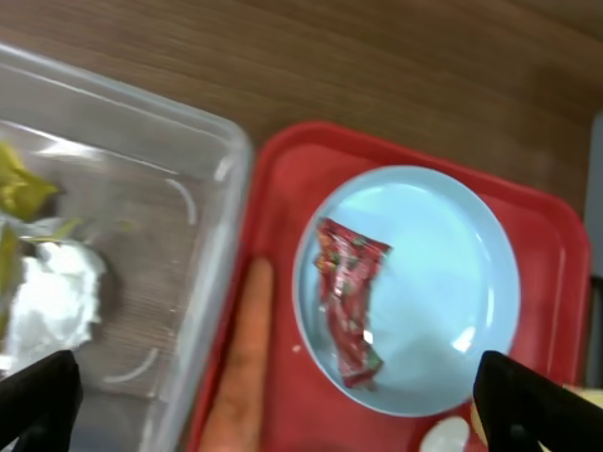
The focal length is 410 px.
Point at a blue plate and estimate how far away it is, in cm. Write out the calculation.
Position in the image: (445, 295)
Edges: (330, 379), (480, 199)
Size in pixels = √((480 − 330)² + (379 − 199)²) = 234 px
Physical size ≈ 18.1 cm
Depth = focal length × physical size / size in pixels = 410 × 18.1 / 234 = 31.7 cm
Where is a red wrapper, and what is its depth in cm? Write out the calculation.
Position in the image: (351, 253)
Edges: (344, 383), (354, 232)
Size in pixels = √((354 − 344)² + (383 − 232)²) = 151 px
Physical size ≈ 10.3 cm
Depth = focal length × physical size / size in pixels = 410 × 10.3 / 151 = 28.0 cm
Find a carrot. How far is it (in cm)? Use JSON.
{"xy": [232, 432], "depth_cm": 25.0}
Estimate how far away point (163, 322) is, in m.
0.284
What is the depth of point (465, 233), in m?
0.334
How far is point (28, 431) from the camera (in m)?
0.078
